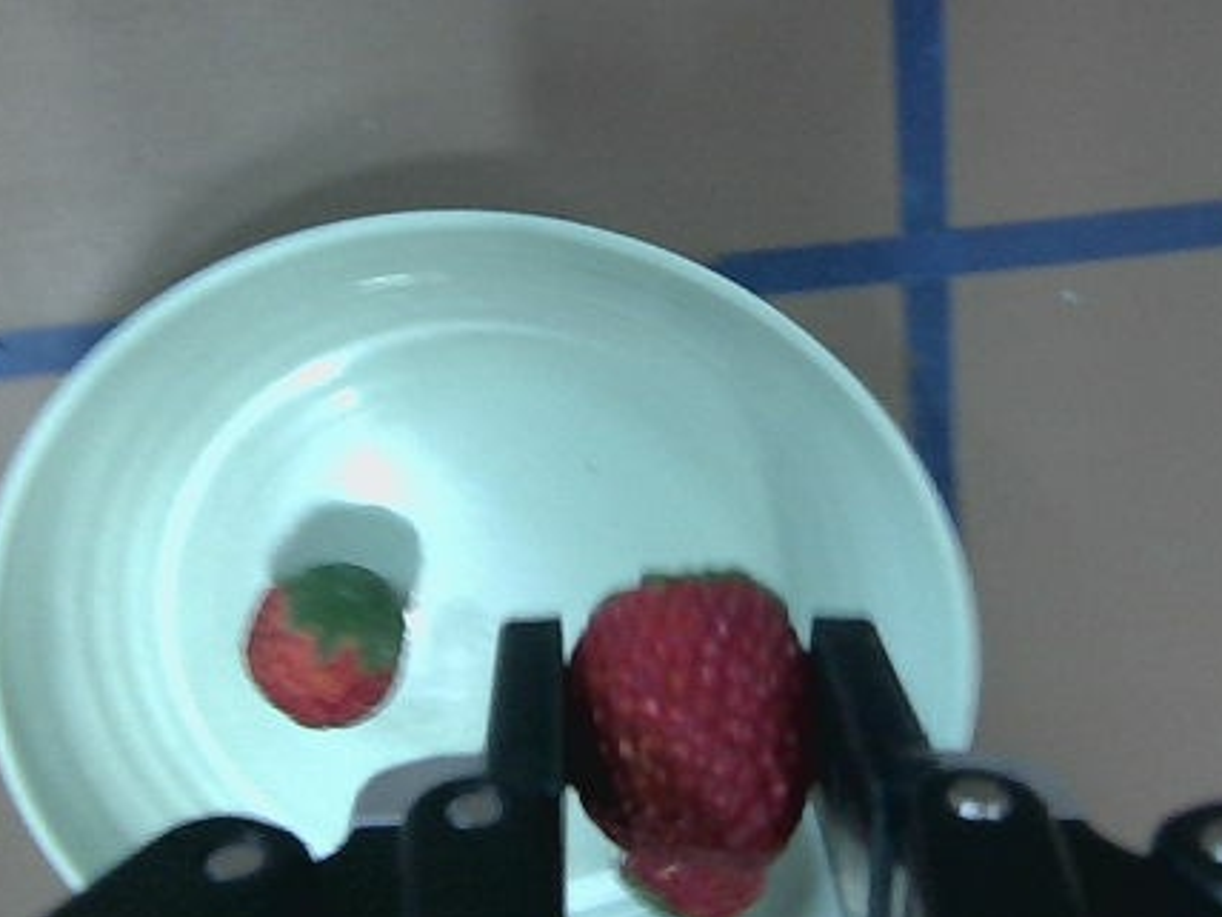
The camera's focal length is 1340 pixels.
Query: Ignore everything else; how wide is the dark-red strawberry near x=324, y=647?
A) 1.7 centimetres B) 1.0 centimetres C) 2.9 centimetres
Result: C) 2.9 centimetres
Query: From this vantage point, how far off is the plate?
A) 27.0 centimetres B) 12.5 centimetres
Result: A) 27.0 centimetres
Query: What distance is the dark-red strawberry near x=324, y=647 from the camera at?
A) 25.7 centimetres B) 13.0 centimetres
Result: A) 25.7 centimetres
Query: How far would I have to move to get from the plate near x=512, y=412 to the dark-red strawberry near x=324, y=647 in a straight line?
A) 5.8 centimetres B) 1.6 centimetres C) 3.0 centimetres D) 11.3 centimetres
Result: A) 5.8 centimetres
